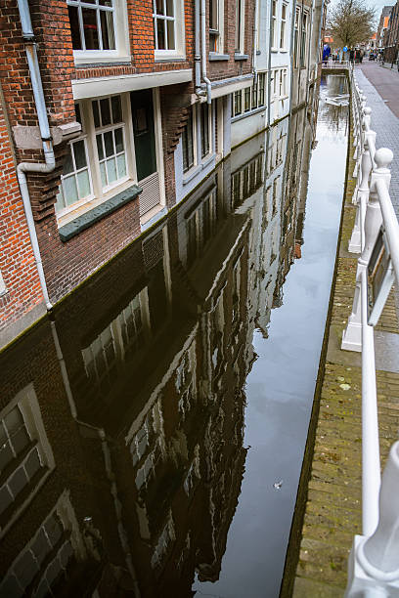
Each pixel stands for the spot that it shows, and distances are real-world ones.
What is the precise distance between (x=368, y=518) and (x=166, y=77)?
24.8 ft

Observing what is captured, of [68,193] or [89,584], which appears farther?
[68,193]

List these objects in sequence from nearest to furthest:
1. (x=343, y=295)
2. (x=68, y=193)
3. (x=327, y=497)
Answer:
(x=327, y=497), (x=343, y=295), (x=68, y=193)

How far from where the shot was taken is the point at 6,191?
4.89 m

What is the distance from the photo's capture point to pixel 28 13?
4.21 meters

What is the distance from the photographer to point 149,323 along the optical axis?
18.6ft

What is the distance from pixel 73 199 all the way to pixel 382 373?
16.6 feet

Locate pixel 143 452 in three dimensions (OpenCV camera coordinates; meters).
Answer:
(-0.50, 1.36, 3.75)

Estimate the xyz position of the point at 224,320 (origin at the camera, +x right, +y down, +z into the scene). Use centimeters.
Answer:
(34, 30, 574)

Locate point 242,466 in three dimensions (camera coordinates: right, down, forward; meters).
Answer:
(0.37, 1.45, 3.68)

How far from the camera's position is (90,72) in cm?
522

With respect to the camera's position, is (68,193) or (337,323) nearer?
(337,323)

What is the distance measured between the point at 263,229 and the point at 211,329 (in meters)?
3.87

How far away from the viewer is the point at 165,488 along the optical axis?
3.46 m

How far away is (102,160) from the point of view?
23.1 feet

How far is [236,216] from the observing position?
9508 mm

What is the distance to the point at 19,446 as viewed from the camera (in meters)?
3.84

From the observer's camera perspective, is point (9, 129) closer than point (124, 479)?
No

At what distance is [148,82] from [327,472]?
6152 mm

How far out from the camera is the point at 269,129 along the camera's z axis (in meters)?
19.8

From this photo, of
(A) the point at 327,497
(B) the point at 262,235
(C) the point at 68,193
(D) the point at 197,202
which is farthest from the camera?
(D) the point at 197,202

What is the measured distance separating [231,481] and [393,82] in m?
37.6

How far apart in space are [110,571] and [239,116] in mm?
15365
